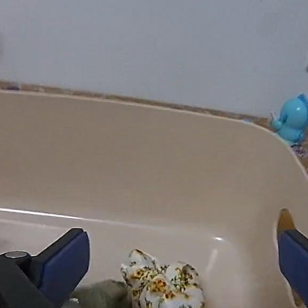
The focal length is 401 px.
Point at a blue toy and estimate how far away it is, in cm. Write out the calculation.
Location: (294, 119)
Edge pixels: (281, 107), (307, 127)
Apparent span = sqrt((307 - 281)^2 + (127 - 107)^2) = 33 px
Real span: about 4.5 cm
Depth = focal length * real span / apparent span = 401 * 4.5 / 33 = 54.7 cm
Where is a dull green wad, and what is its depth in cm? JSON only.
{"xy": [102, 298], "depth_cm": 23.9}
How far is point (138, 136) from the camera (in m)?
0.313
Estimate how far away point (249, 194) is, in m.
0.324
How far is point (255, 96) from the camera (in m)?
0.594
